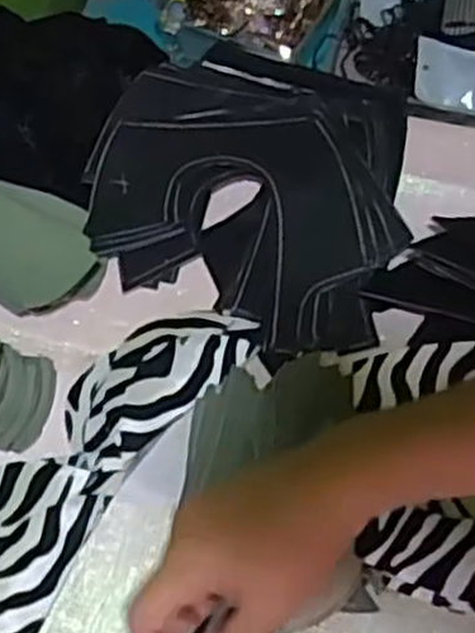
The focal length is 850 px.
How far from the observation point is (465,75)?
750 millimetres

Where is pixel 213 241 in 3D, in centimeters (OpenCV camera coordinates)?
(-1.7, -5.4, 59.4)

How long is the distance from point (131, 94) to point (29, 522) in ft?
0.98

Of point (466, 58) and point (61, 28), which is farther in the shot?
point (466, 58)

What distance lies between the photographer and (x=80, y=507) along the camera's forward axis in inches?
20.15

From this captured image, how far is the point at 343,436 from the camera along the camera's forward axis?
399mm

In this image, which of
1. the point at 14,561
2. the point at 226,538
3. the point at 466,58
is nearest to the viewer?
the point at 226,538

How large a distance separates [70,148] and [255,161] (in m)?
0.13

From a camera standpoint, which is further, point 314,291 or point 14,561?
point 314,291

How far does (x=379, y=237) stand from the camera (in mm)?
567

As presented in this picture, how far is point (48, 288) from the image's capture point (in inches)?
21.94

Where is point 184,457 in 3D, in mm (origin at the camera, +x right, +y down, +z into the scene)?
(-32, 82, 524)

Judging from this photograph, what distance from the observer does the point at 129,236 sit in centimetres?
57.4

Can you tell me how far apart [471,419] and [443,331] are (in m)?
0.17

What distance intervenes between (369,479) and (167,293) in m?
0.23

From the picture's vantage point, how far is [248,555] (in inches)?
15.24

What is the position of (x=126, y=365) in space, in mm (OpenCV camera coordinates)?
(-71, 29, 546)

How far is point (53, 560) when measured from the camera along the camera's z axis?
0.50 metres

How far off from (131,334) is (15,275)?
0.09 m

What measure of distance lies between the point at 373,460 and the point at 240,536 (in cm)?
6.6

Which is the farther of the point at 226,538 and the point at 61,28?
the point at 61,28

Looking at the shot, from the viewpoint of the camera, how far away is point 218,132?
0.60 m

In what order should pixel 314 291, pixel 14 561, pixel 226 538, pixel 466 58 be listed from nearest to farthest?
1. pixel 226 538
2. pixel 14 561
3. pixel 314 291
4. pixel 466 58
